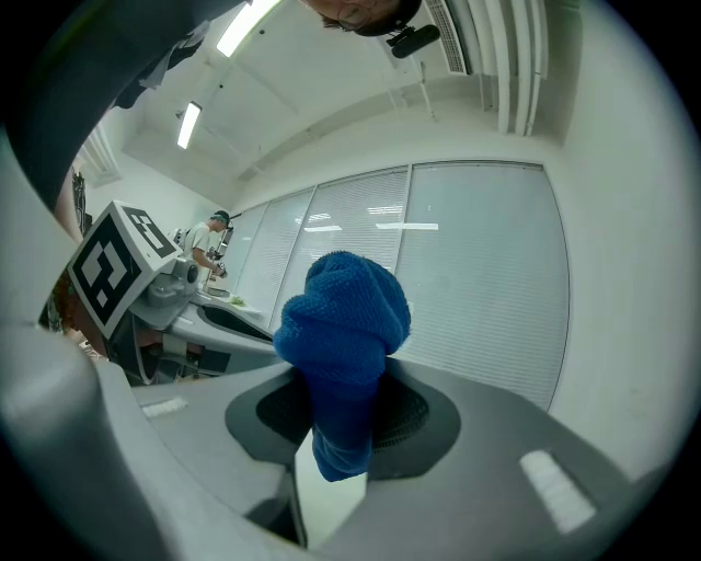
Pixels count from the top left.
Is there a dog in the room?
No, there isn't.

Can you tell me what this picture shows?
A wide, round-edged view of a bright white room shows a gripper holding a bunched-up blue cloth, with a black-and-white marker cube and people in the background.

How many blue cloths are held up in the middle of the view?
Just one

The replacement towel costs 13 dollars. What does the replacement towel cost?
The replacement towel costs 13 dollars.

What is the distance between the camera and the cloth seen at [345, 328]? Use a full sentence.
The estimated depth of the cloth seen at [345, 328] from the camera is 0.07 m.

